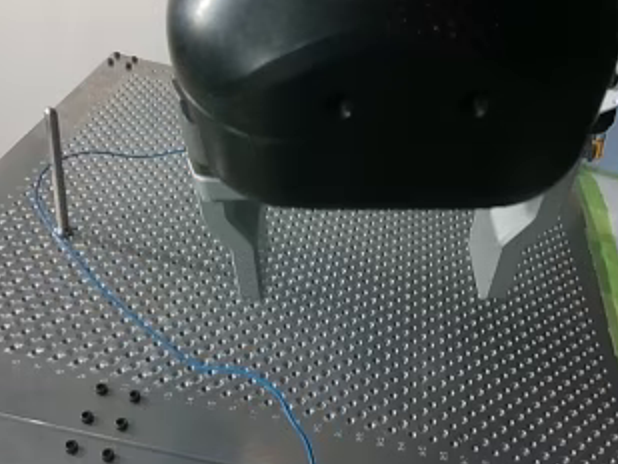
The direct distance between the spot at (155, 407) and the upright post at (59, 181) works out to 271 millimeters.
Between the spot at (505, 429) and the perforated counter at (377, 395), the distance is 130 millimeters.
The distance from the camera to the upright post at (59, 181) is 658 millimeters.
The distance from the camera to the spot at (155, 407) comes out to 545 millimeters.
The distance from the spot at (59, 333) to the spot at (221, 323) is 155 millimeters.
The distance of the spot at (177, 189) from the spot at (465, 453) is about 481 millimeters.
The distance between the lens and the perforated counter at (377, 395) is 596 millimeters.
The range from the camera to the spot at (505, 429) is 590 millimeters.
